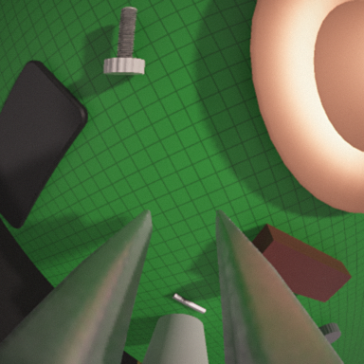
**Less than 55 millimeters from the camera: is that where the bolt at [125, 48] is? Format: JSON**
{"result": false}

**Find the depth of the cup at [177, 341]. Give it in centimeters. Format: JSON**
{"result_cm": 17.6}

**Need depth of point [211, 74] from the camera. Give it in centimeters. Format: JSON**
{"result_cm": 12.9}

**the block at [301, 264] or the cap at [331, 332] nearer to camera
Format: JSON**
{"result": "block"}

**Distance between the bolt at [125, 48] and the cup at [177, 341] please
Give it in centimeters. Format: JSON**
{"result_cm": 23.2}

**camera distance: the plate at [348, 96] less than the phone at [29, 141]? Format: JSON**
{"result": true}

